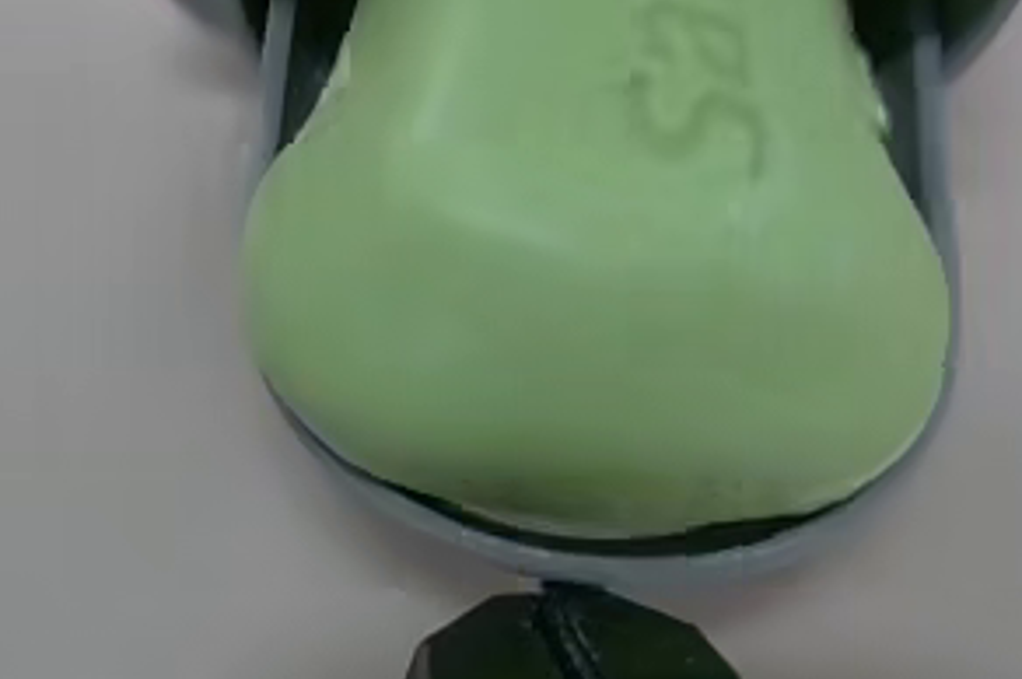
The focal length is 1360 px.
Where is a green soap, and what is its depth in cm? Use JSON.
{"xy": [596, 271], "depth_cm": 8.1}
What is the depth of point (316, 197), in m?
0.088
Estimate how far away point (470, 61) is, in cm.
8.5
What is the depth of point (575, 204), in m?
0.081
